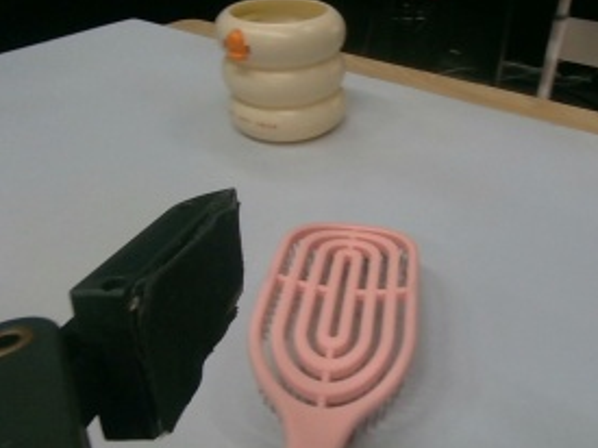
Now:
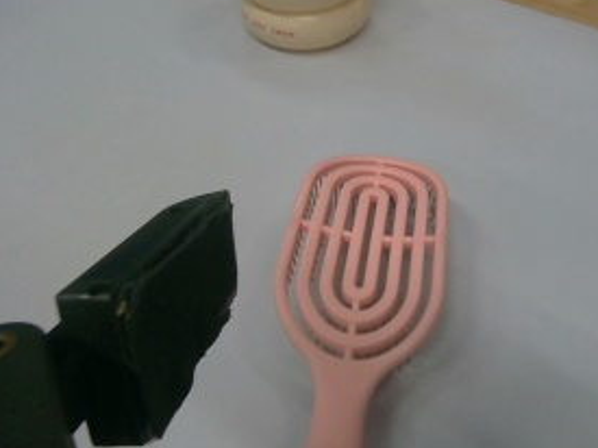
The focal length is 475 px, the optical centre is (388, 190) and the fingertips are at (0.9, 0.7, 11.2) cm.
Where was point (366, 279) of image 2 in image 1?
[340, 329]
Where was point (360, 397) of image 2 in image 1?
[333, 444]
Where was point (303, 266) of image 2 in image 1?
[279, 317]
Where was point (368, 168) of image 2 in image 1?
[343, 233]
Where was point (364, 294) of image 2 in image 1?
[338, 343]
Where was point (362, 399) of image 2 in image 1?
[335, 445]
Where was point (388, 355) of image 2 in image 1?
[361, 401]
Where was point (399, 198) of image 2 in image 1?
[372, 257]
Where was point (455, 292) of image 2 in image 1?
[430, 350]
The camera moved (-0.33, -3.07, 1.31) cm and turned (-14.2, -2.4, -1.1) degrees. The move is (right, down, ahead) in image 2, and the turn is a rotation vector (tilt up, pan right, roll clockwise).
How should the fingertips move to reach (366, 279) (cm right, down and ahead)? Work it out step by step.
Match in image 1: (340, 329)
Lens distortion: small
Corrected for the turn = (340, 329) rotated by (14.2, 2.4, 1.1) degrees = (360, 207)
Parallax in y = 207 - 279 = -72 px
Pixels from centre = 207 - 190 = 17 px
Depth = (focal length * move down - pixels from centre * move ahead) / parallax = (475 * (-3.07) - 17 * 1.31) / (-72) = (-1458.25 - 22.27) / (-72) = -1480.52 / (-72) = 20.6 cm
Right of the camera = (x - centre x) * depth / focal length = (366 - 388) * 20.6 / 475 = -1.0 cm
Down from the camera = (y - centre y) * depth / focal length = (279 - 190) * 20.6 / 475 = 3.9 cm
From the fingertips = (right, down, depth) - fingertips = (-1.0, 3.9, 20.6) - (0.9, 0.7, 11.2) = (-1.9, 3.2, 9.4) cm
Would closing now pinch that exact spot? no
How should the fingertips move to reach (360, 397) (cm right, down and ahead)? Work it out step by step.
Match in image 1: (333, 444)
Lens distortion: small
Corrected for the turn = (333, 444) rotated by (14.2, 2.4, 1.1) degrees = (354, 306)
Parallax in y = 306 - 397 = -91 px
Pixels from centre = 306 - 190 = 116 px
Depth = (focal length * move down - pixels from centre * move ahead) / parallax = (475 * (-3.07) - 116 * 1.31) / (-91) = (-1458.25 - 151.96) / (-91) = -1610.21 / (-91) = 17.7 cm
Right of the camera = (x - centre x) * depth / focal length = (360 - 388) * 17.7 / 475 = -1.0 cm
Down from the camera = (y - centre y) * depth / focal length = (397 - 190) * 17.7 / 475 = 7.7 cm
From the fingertips = (right, down, depth) - fingertips = (-1.0, 7.7, 17.7) - (0.9, 0.7, 11.2) = (-1.9, 7.0, 6.5) cm
Would closing now pinch that exact spot? no
